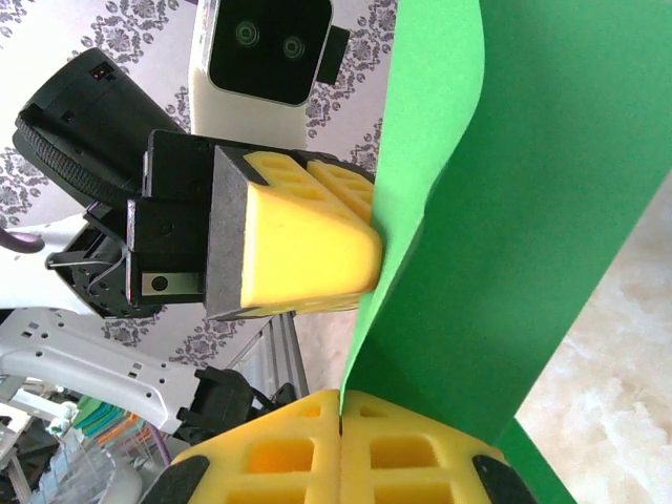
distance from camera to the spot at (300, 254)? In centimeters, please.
10.4 centimeters

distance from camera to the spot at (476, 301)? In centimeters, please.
9.0 centimeters

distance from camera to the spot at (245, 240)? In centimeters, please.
10.9 centimeters

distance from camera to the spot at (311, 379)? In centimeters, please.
57.8 centimeters

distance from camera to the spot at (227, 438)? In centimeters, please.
7.0 centimeters

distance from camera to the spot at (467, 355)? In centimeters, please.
9.2 centimeters

